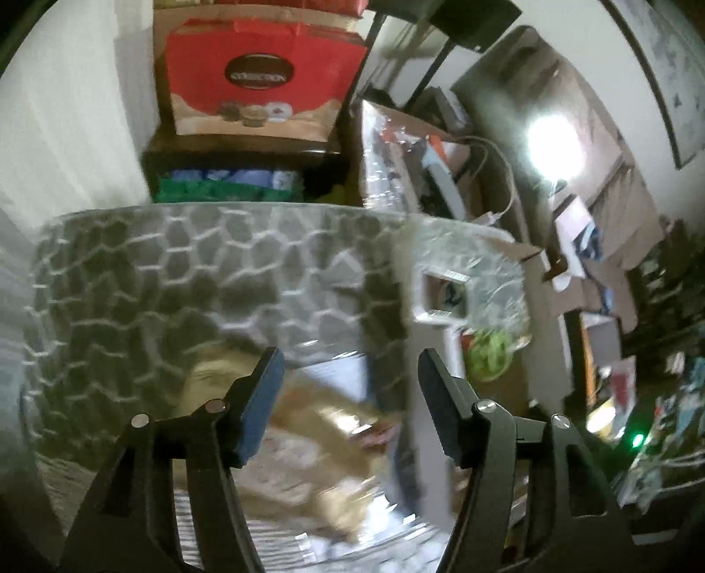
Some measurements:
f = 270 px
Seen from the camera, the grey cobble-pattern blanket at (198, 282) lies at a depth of 0.195 meters.
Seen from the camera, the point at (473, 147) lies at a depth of 0.666 meters.
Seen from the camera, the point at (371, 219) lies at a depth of 0.270 meters.
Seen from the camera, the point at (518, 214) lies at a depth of 0.508 meters.
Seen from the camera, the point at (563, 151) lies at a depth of 0.498 meters.
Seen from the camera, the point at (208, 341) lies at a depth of 0.186 meters.
